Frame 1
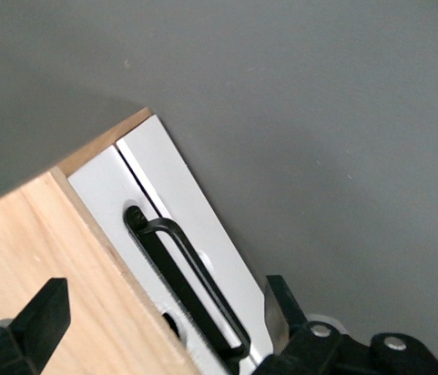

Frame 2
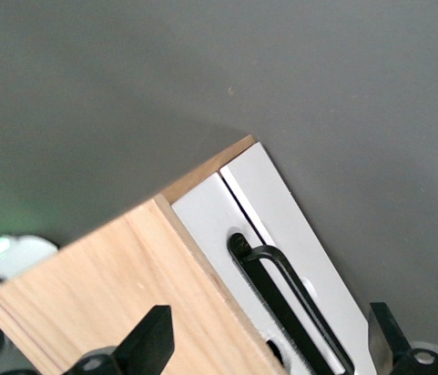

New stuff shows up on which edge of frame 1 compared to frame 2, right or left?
Right
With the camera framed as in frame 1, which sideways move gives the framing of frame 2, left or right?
Left
